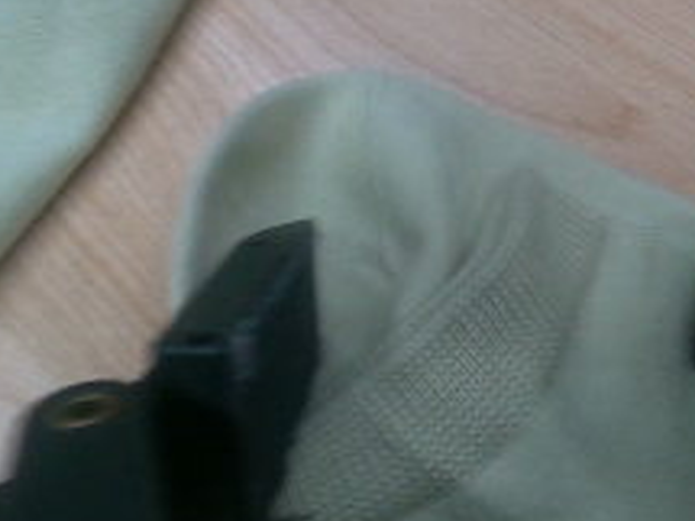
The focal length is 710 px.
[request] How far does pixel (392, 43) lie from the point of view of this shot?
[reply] It's about 13.3 centimeters away.
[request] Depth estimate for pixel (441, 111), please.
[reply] Roughly 10.2 centimeters from the viewpoint.
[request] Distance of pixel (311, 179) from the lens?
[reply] The camera is 10.2 centimeters from pixel (311, 179).
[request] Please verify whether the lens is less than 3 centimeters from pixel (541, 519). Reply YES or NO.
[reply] NO.
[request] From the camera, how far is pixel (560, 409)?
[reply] It's 8.5 centimeters away.
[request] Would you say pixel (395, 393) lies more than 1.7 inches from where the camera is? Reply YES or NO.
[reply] YES.
